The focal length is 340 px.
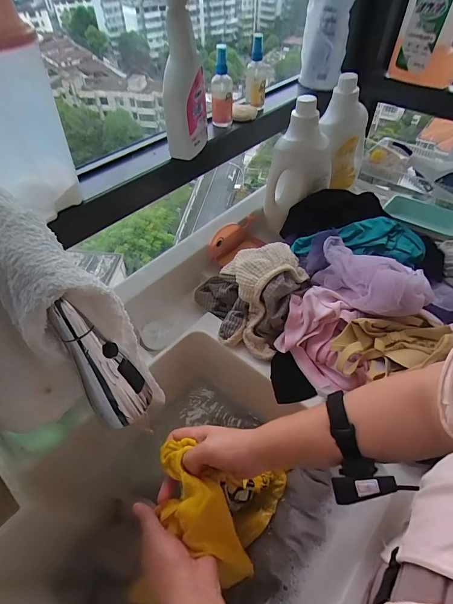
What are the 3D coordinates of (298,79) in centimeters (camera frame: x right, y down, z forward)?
(17.9, -55.2, 83.3)

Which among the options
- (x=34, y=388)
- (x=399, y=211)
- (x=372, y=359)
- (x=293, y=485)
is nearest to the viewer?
(x=34, y=388)

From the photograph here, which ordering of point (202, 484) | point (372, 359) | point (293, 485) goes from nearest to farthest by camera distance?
point (202, 484) → point (372, 359) → point (293, 485)

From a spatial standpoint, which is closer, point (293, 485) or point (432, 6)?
point (293, 485)

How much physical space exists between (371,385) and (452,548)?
0.677 ft

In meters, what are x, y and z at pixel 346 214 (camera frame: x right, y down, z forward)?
(0.273, -0.198, 0.764)

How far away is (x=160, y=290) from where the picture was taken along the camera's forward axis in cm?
70.8

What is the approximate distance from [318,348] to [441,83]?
73.8 centimetres

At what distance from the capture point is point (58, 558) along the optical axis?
49.6cm

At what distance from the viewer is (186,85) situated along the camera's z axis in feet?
1.75

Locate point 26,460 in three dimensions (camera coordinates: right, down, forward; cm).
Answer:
(-28.9, 22.9, 48.5)

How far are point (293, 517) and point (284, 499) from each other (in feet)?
0.11

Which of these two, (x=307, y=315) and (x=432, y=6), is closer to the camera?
(x=307, y=315)

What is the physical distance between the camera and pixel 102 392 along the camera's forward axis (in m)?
0.29

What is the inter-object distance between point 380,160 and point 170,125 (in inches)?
24.78

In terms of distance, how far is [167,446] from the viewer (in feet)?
1.53

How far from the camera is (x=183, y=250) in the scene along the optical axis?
75.1 centimetres

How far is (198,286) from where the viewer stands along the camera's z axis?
0.74 meters

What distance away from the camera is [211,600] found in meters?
0.37

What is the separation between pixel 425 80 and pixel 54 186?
84.9 cm

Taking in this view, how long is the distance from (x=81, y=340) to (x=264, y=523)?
0.48m

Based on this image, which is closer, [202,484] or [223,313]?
[202,484]

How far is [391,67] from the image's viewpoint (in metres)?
0.85
